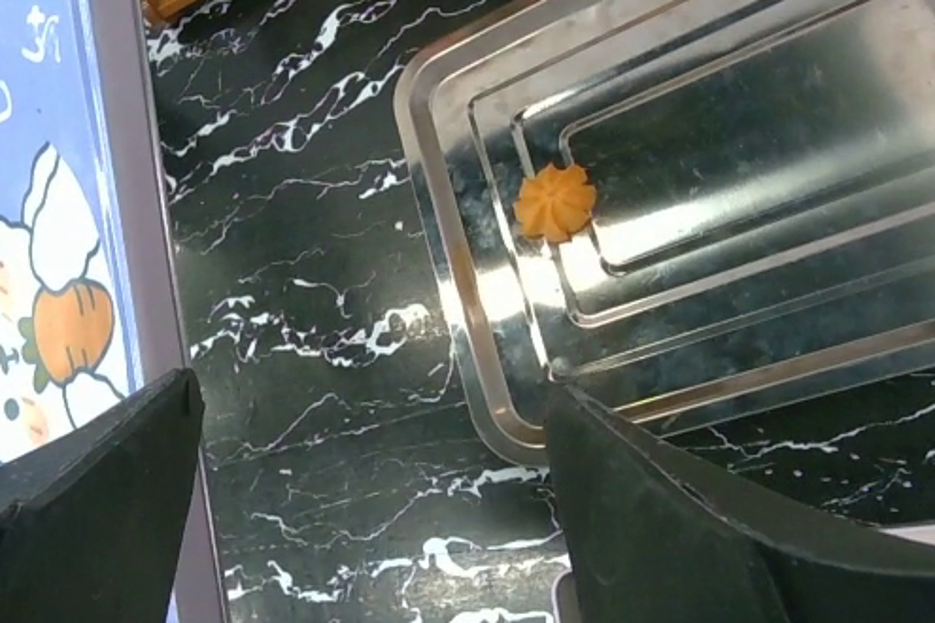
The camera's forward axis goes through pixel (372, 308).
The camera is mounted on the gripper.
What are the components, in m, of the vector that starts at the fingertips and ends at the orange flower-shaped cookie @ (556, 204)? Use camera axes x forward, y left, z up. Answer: (0.239, -0.098, 0.074)
